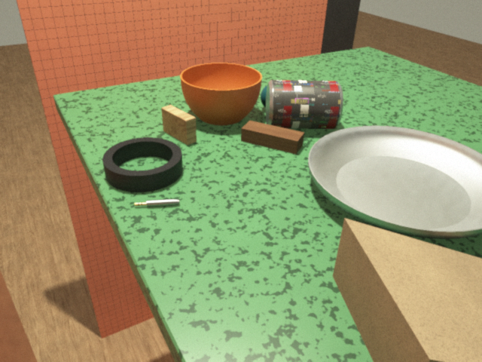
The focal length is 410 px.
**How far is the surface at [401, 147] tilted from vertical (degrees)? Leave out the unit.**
66

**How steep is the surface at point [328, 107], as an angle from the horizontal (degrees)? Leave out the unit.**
73

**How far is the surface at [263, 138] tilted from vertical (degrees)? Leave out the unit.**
0

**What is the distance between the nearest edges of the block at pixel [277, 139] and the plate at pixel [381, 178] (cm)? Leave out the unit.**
3.0

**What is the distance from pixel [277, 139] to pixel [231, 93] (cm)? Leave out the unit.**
9.7

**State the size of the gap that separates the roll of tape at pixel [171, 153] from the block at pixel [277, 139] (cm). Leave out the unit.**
10.6

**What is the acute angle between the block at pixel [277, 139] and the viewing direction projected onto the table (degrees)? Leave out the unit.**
66

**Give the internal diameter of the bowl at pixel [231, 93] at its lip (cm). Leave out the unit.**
12.5

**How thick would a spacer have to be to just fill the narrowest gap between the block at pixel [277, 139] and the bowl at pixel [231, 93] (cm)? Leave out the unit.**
2.0

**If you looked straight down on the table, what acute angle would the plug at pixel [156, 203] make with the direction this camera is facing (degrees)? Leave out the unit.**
81

